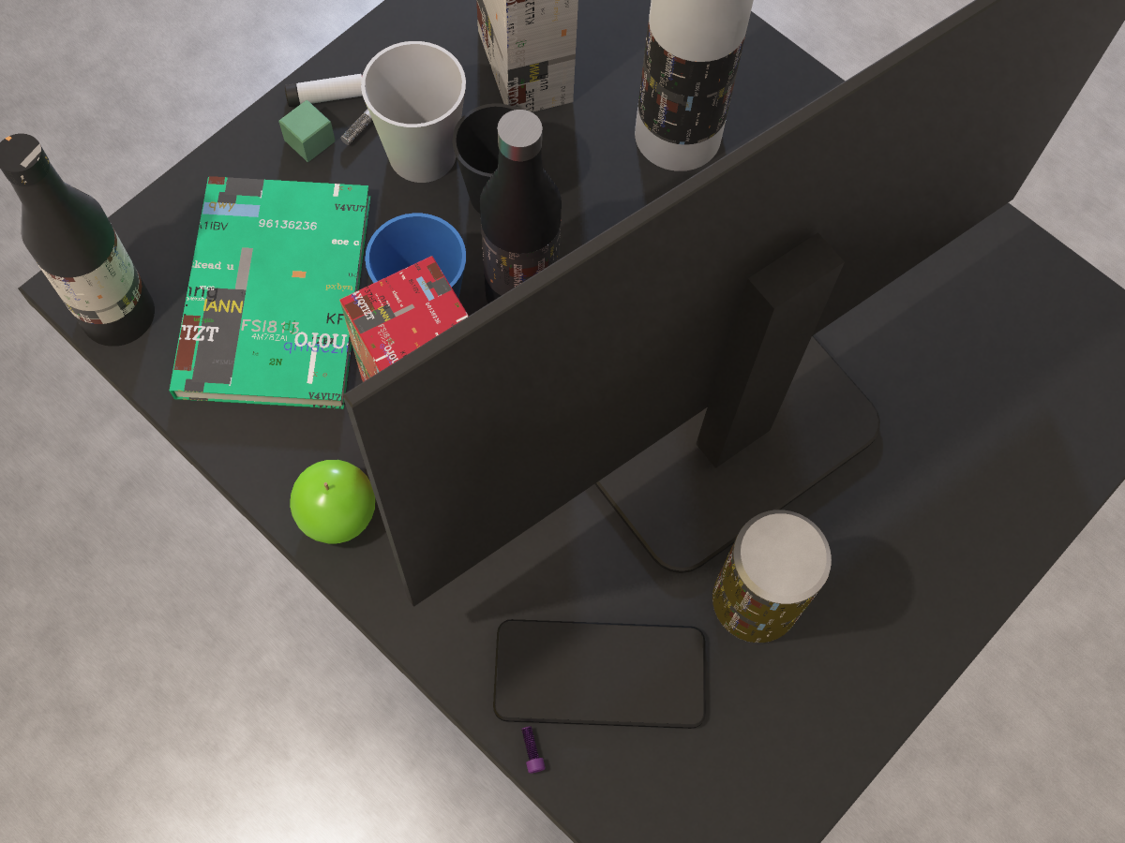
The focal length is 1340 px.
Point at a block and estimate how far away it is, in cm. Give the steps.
Pixel: (307, 130)
Endpoints: (291, 110), (322, 150)
Size in the image = sqrt((322 - 291)^2 + (150 - 110)^2) = 51 px
True size: about 4.1 cm
Depth = focal length * true size / size in the image = 1340 * 4.1 / 51 = 107.7 cm
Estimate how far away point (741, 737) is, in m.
0.97
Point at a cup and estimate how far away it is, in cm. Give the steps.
Pixel: (415, 98)
Endpoints: (397, 44), (448, 171)
Size in the image = sqrt((448 - 397)^2 + (171 - 44)^2) = 137 px
True size: about 11.2 cm
Depth = focal length * true size / size in the image = 1340 * 11.2 / 137 = 109.5 cm
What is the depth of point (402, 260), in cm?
107.8
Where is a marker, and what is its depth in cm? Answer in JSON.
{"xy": [323, 90], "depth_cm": 116.2}
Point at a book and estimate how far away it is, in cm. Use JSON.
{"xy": [271, 293], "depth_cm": 108.5}
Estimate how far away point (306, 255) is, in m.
1.10
